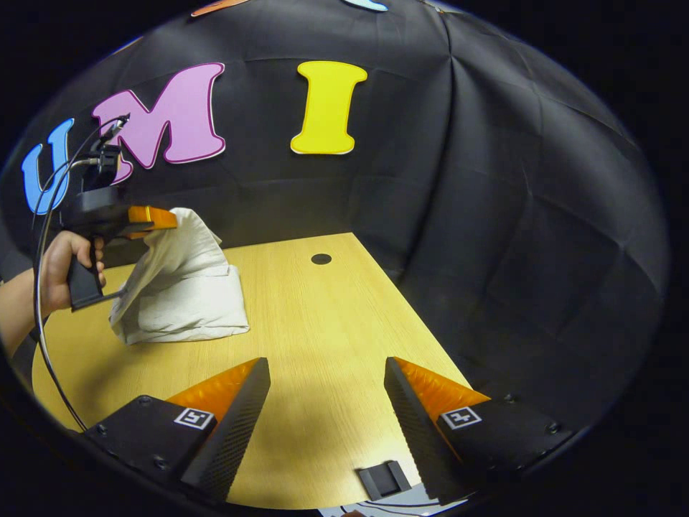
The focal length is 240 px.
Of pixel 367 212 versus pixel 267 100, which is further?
pixel 367 212

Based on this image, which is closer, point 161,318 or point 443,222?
point 161,318

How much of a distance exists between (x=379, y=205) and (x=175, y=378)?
2.485ft

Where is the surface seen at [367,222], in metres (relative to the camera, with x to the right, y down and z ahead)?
(0.078, -0.140, 0.774)

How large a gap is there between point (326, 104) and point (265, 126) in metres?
0.164

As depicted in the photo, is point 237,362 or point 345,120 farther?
point 345,120

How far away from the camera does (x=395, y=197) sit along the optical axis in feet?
2.350

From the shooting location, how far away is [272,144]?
0.482 metres

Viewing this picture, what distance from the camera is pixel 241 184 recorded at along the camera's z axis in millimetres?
530

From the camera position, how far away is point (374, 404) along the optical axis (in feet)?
0.934

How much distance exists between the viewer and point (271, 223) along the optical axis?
657 mm

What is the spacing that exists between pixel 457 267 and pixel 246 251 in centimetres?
68.2

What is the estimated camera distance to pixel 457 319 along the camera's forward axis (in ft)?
2.467

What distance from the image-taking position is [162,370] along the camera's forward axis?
0.270m

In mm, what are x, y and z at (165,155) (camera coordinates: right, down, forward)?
(-420, -288, 370)

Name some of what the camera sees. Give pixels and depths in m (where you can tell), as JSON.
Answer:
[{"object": "cable", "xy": [43, 344]}, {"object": "small dark clip", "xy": [384, 480]}, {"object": "wooden table", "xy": [311, 373], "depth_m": 0.334}]

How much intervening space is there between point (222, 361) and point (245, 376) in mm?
296

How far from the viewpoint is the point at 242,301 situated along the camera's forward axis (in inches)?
17.80
